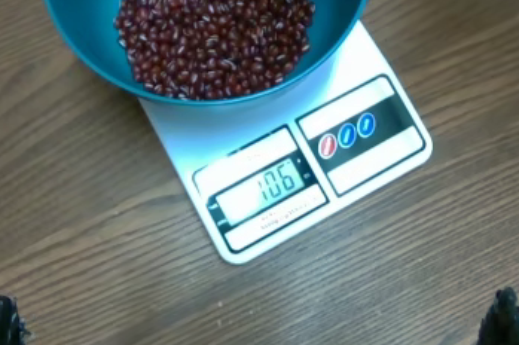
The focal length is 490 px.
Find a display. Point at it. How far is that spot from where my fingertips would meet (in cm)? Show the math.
Where the fingertips would meet: at (252, 325), depth ≈ 9.5 cm
Display: at (274, 183), depth ≈ 29.9 cm
Ahead = object depth - fingertip depth = 29.9 - 9.5 = 20.4 cm
Right of the fingertips ≈ 1.2 cm
Down from the fingertips ≈ -1.6 cm
Straight-line distance = √(ahead² + right² + down²) = √(20.4² + 1.2² + (-1.6)²) = 20.5 cm
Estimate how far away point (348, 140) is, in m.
0.305
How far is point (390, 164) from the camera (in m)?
0.305
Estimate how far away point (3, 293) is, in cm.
29.5
